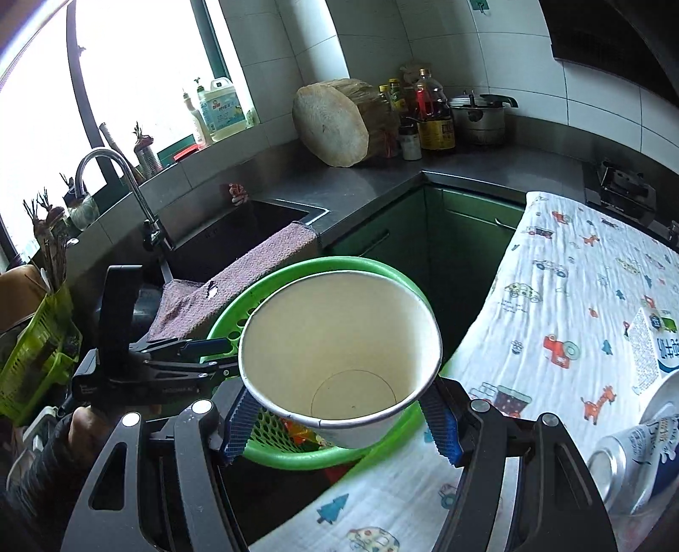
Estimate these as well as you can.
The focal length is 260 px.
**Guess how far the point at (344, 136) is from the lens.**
It's about 0.681 meters away.

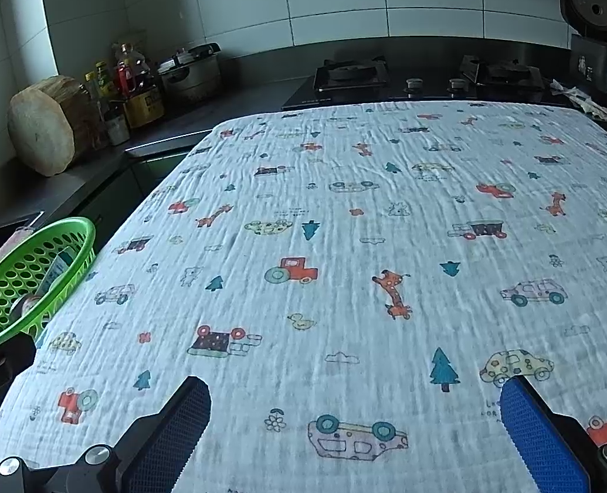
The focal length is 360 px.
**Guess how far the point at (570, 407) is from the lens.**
It's about 0.153 meters away.

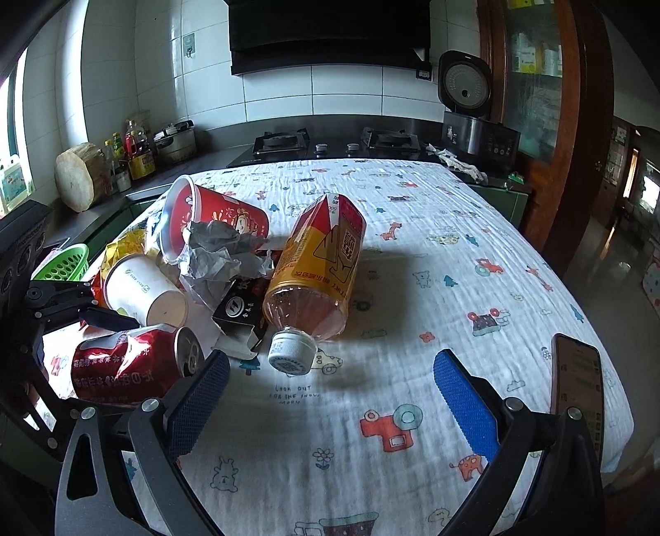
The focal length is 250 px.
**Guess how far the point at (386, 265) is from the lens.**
It's about 0.284 meters away.

